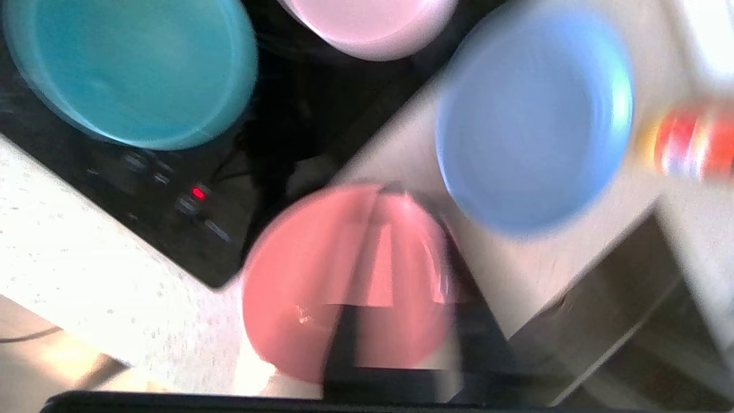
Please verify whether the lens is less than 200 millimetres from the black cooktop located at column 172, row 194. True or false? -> False
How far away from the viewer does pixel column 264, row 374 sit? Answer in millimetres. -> 371
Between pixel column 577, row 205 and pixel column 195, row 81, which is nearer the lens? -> pixel column 195, row 81
